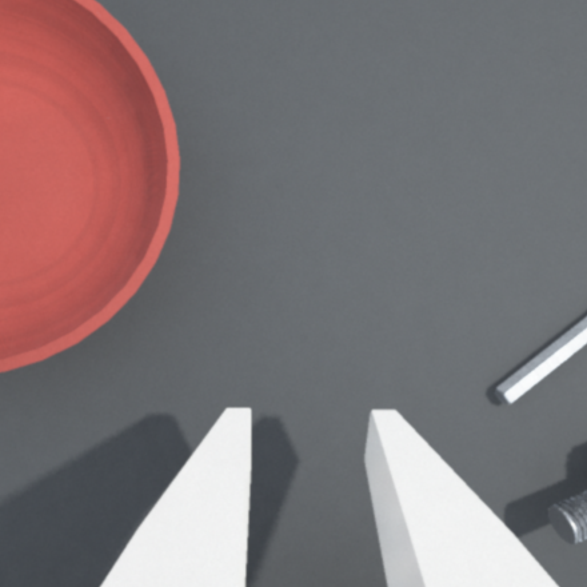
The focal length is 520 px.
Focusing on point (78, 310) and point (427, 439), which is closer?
point (78, 310)

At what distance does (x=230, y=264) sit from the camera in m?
0.160

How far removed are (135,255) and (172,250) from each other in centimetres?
2.1

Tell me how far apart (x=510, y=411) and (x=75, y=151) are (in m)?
0.158

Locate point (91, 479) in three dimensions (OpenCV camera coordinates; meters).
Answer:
(-0.059, 0.054, 0.148)

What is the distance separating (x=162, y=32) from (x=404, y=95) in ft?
0.261

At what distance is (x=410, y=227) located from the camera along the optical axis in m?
0.172

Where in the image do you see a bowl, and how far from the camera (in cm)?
[19, 163], 14.7 cm

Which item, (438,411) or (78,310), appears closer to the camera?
(78,310)

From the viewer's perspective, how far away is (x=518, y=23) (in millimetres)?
186

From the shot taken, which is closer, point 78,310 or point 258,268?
point 78,310

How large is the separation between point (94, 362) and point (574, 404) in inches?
6.17

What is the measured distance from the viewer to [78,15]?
137mm

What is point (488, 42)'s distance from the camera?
7.20 inches

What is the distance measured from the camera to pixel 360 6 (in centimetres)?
17.5

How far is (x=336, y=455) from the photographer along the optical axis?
0.162m

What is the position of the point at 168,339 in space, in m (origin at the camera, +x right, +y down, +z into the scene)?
(-0.038, 0.014, 0.155)

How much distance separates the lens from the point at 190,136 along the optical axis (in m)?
0.161
